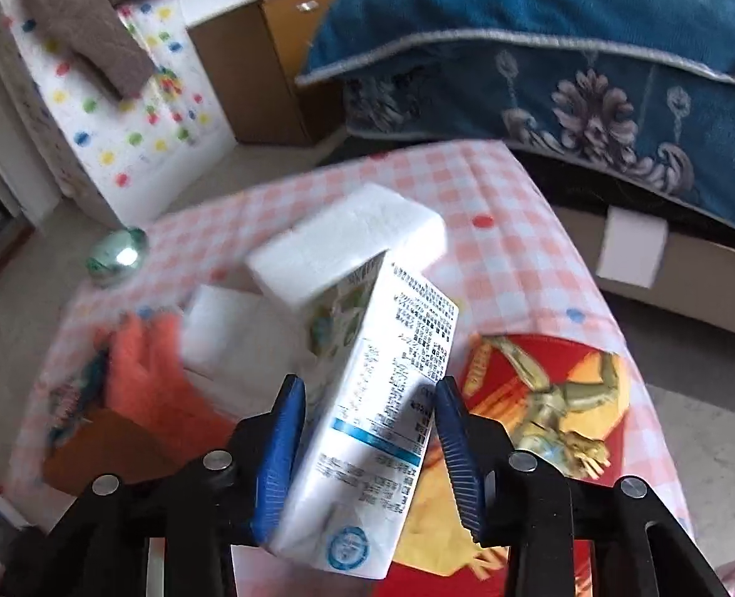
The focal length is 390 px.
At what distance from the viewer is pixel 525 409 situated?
145mm

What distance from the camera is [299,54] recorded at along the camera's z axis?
1.095m

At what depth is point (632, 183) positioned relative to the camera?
340mm

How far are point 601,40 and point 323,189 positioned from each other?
0.914 ft

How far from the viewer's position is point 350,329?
0.386ft

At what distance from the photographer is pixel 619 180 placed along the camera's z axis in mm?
355

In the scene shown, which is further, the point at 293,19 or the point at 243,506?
the point at 293,19

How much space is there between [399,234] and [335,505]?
153 mm

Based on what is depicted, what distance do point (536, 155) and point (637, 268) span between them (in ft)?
0.654

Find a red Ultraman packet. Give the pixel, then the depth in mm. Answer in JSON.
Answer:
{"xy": [489, 555], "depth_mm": 109}

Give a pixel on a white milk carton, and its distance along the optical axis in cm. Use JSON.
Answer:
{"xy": [371, 429], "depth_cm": 10.3}

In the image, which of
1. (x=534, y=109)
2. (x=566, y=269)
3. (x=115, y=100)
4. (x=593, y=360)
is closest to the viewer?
(x=593, y=360)

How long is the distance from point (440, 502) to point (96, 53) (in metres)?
1.307

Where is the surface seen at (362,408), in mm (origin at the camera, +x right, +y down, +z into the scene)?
(-1, 30, 104)

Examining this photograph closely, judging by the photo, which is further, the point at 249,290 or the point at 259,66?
the point at 259,66

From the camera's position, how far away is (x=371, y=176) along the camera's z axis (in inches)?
12.14

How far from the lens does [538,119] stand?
355mm

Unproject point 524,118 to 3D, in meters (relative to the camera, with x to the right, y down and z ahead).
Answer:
(0.172, -0.196, 0.364)

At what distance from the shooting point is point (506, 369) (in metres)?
0.161
